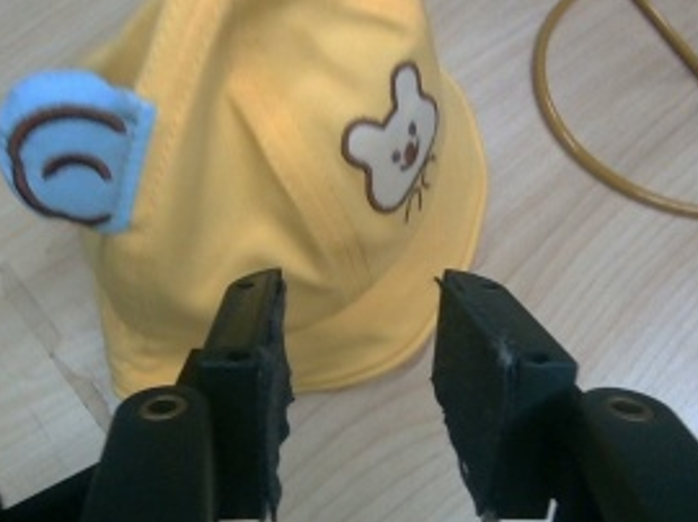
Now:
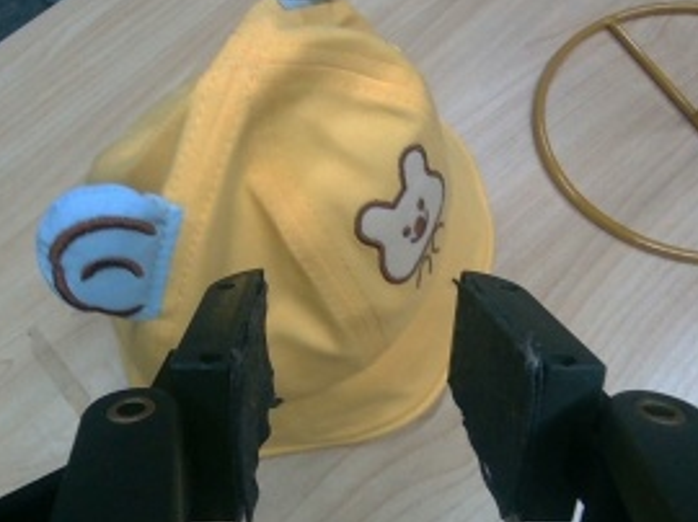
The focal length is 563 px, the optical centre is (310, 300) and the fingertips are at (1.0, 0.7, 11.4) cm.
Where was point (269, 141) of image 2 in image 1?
[253, 48]
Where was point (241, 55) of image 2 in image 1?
out of view
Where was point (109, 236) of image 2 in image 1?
[74, 128]
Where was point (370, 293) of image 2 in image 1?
[356, 220]
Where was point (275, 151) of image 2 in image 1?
[258, 59]
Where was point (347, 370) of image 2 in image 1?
[329, 307]
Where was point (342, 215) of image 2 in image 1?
[328, 132]
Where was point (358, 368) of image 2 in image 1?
[340, 304]
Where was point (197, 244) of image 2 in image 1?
[170, 148]
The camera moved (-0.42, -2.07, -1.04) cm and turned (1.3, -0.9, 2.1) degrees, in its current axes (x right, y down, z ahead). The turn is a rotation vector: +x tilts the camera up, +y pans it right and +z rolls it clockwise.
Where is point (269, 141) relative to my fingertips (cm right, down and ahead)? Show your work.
Same point in image 1: (253, 48)
Lens distortion: small
With the camera's turn undone = (253, 48) rotated by (-1.3, 0.9, -2.1) degrees = (254, 66)
Disparity in y = 66 - 141 = -75 px
Pixels from centre = 66 - 300 = -234 px
Depth = (focal length * move down - pixels from centre * move ahead) / disparity = (563 * (-2.07) - (-234) * (-1.04)) / (-75) = (-1165.41 - 243.36) / (-75) = -1408.77 / (-75) = 18.8 cm
Right of the camera = (x - centre x) * depth / focal length = (269 - 310) * 18.8 / 563 = -1.4 cm
Down from the camera = (y - centre y) * depth / focal length = (141 - 300) * 18.8 / 563 = -5.3 cm
Offset = (right, down, depth) - fingertips = (-1.4, -5.3, 18.8) - (1.0, 0.7, 11.4) = (-2.4, -6.0, 7.4) cm
Between the fingers? no
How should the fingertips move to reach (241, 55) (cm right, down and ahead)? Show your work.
Same point in image 1: out of view, so can't triangulate
Estimated depth ~ 16.2 cm
Right of the camera = (x - centre x) * depth / focal length = (241 - 310) * 16.2 / 563 = -2.0 cm
Down from the camera = (y - centre y) * depth / focal length = (55 - 300) * 16.2 / 563 = -7.0 cm
Offset = (right, down, depth) - fingertips = (-2.0, -7.0, 16.2) - (1.0, 0.7, 11.4) = (-3.0, -7.7, 4.8) cm
Between the fingers? no
